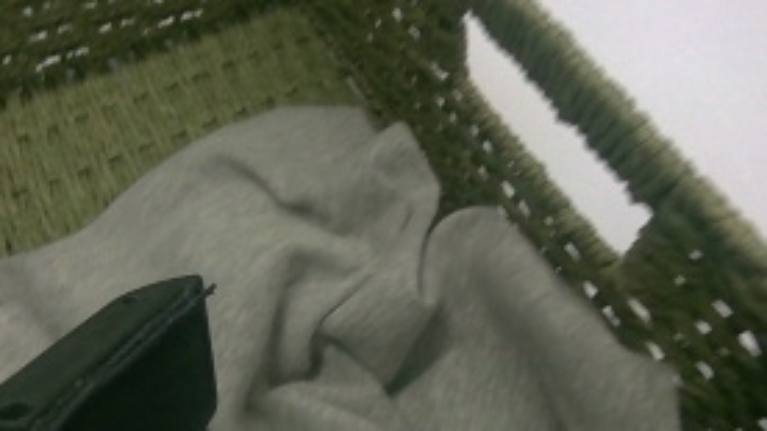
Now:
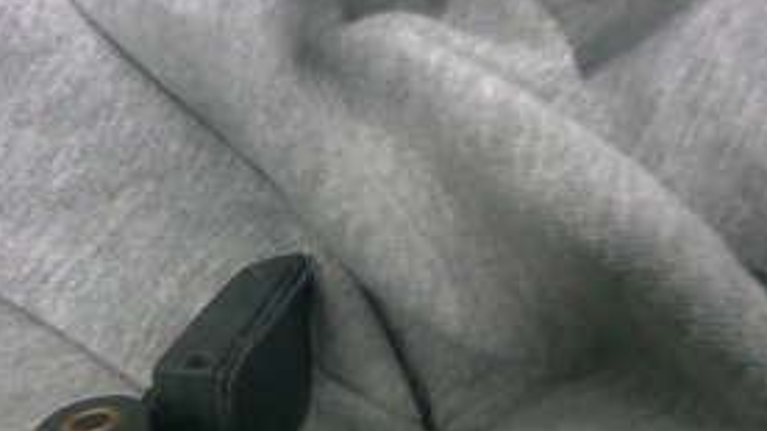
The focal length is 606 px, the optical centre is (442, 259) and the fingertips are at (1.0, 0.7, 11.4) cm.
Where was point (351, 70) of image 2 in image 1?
[271, 413]
